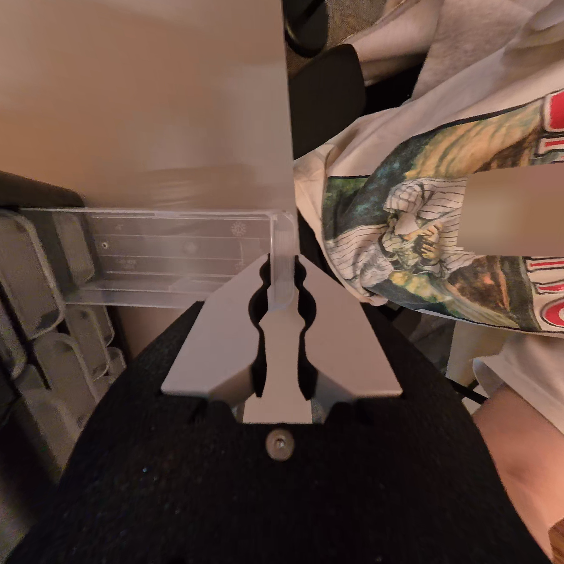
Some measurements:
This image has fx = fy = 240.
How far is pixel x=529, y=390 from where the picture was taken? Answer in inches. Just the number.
12.7
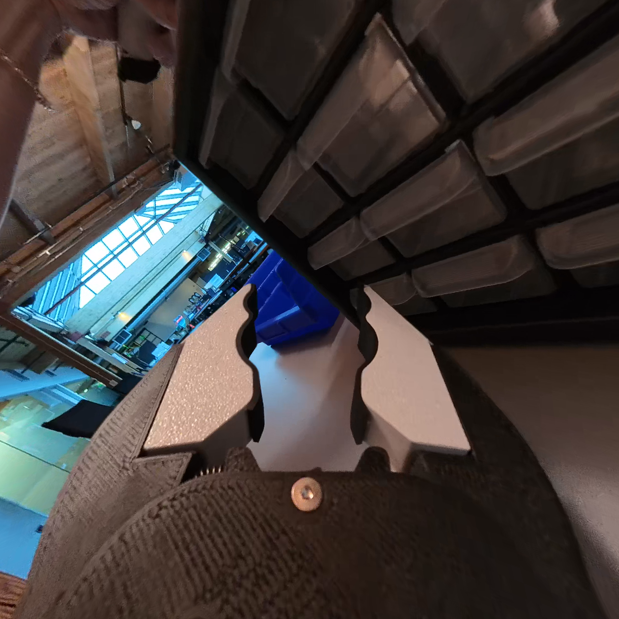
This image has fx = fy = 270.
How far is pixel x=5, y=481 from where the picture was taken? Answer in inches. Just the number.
132.4
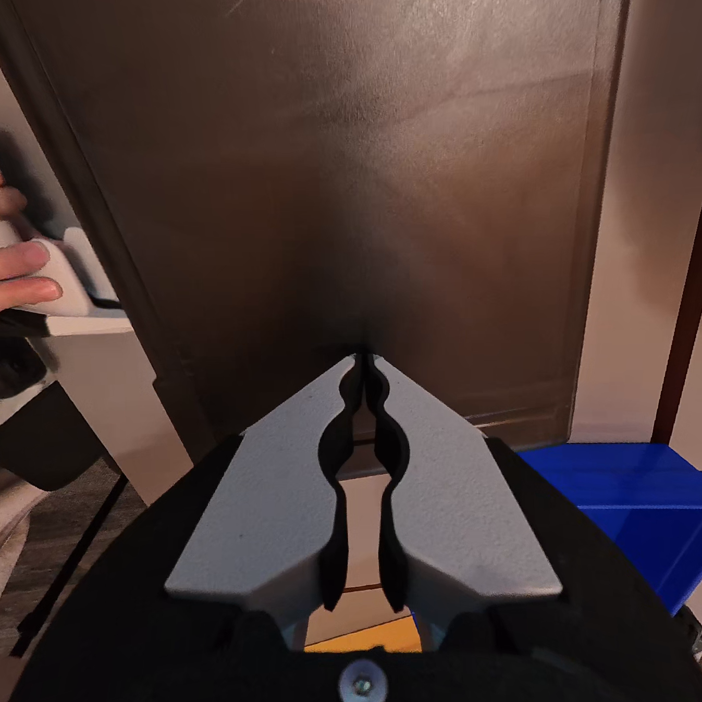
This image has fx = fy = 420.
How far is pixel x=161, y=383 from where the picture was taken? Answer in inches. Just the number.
6.3
